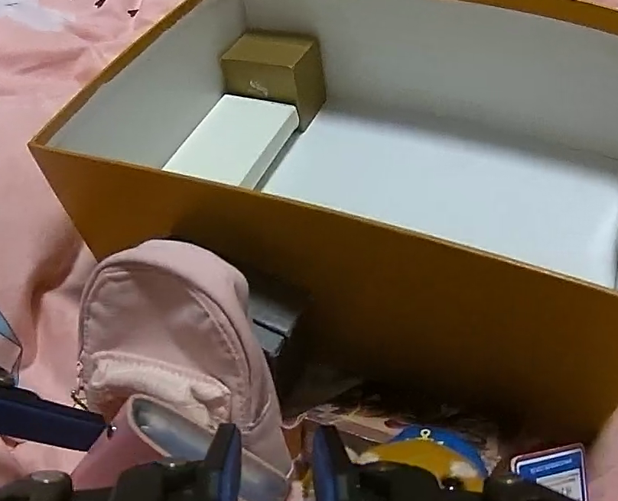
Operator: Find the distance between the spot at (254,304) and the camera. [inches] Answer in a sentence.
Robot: Seen from the camera, the spot at (254,304) lies at a depth of 9.3 in.
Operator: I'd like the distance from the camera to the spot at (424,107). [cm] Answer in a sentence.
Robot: The depth of the spot at (424,107) is 40.4 cm.
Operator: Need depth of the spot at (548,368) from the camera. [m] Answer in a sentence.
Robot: Relative to the camera, the spot at (548,368) sits at a depth of 0.203 m.
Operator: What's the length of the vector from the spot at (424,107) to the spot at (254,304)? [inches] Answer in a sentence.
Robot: The direct distance between the spot at (424,107) and the spot at (254,304) works out to 9.3 in.
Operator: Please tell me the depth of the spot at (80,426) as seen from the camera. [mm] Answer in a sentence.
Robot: From the lens, the spot at (80,426) is about 196 mm away.
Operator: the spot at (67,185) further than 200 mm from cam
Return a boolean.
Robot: true
